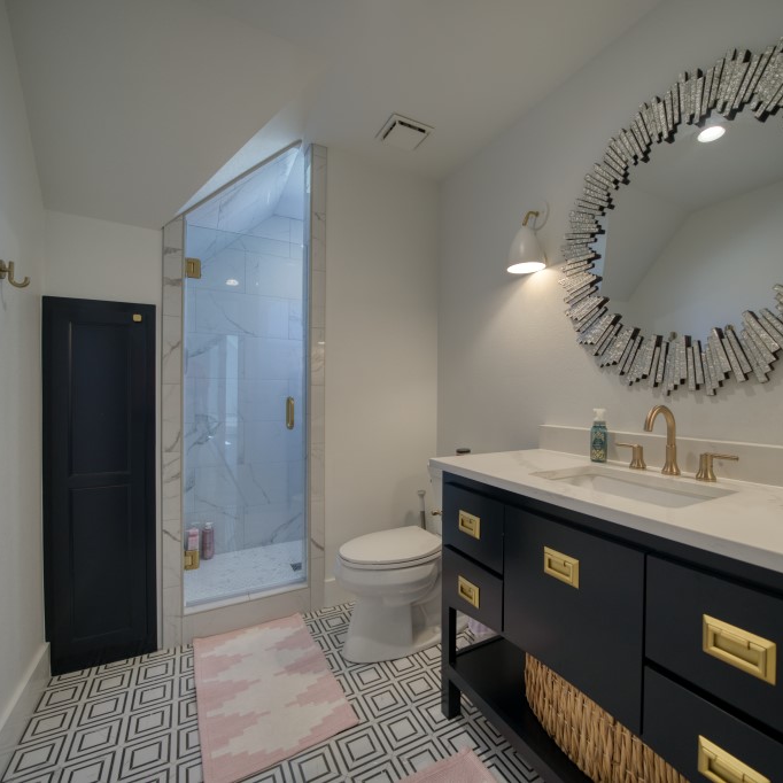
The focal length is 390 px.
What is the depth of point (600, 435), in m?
1.357
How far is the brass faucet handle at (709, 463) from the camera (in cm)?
107.3
